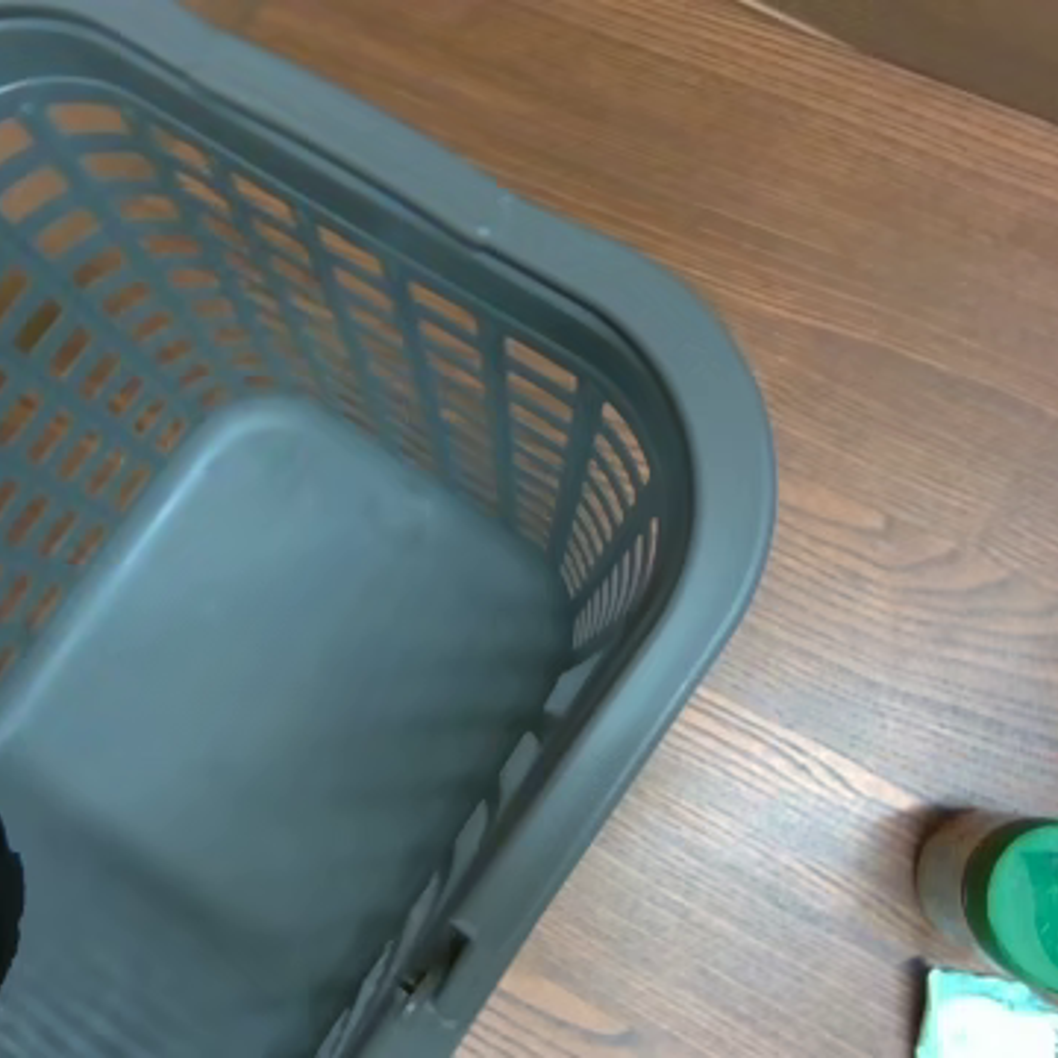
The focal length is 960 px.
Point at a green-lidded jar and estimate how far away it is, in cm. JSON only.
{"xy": [997, 868], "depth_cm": 37.7}
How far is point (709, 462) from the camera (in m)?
0.224
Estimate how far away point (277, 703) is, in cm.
48.0
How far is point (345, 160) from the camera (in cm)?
25.4
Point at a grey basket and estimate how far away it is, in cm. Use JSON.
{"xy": [166, 483], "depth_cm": 50.4}
